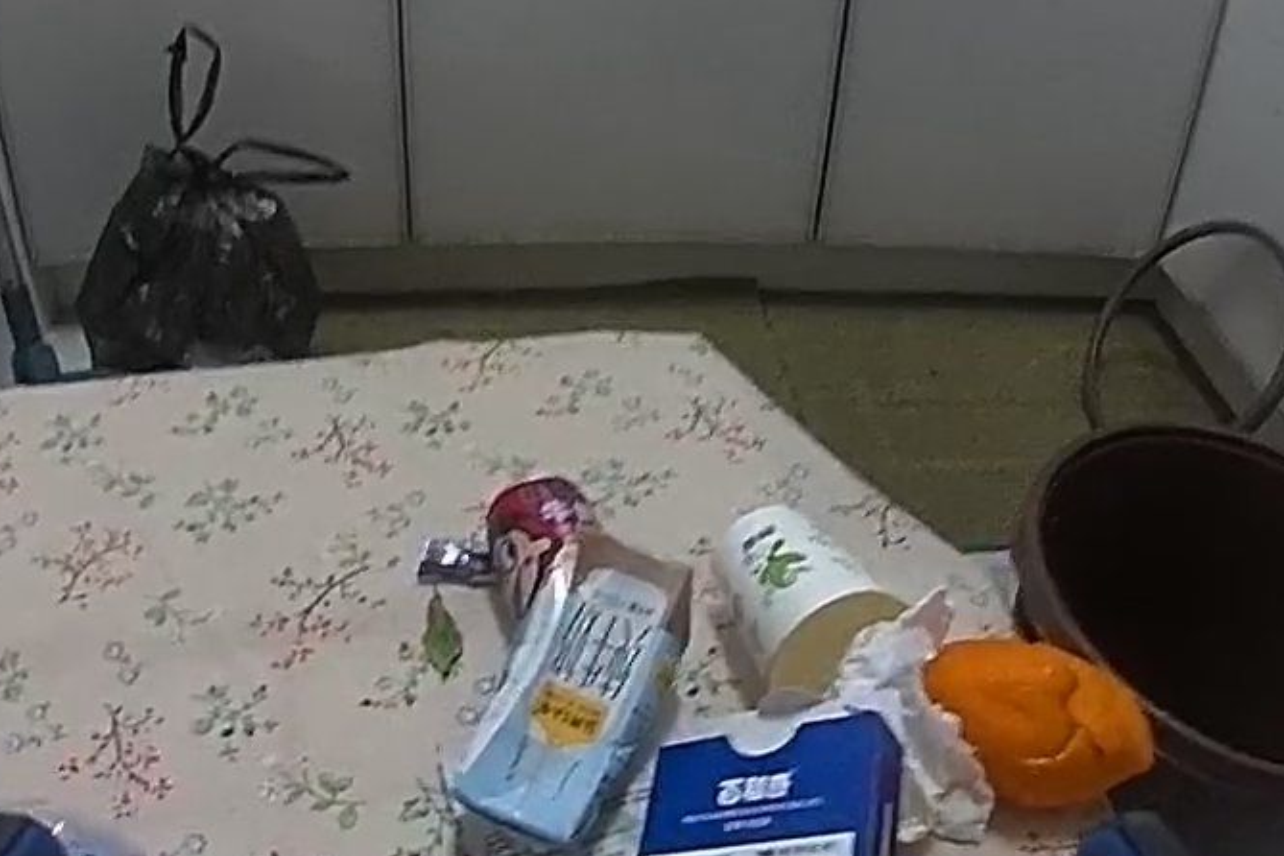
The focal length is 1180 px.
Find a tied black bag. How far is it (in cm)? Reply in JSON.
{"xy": [196, 260], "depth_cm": 91.9}
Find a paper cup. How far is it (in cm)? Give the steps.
Location: (801, 595)
Endpoints: (737, 652), (837, 548)
Apparent size = √((837 - 737)² + (652 - 548)²) = 144 px
Actual size ≈ 5.9 cm
Distance from the camera = focal length · actual size / apparent size = 1180 · 5.9 / 144 = 48.3 cm
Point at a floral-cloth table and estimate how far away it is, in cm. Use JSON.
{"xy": [158, 634], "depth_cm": 51.8}
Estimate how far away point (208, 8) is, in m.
0.96
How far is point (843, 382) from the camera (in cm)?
112.1
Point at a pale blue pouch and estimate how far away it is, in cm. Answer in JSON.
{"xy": [580, 701], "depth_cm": 44.0}
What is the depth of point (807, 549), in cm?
49.0
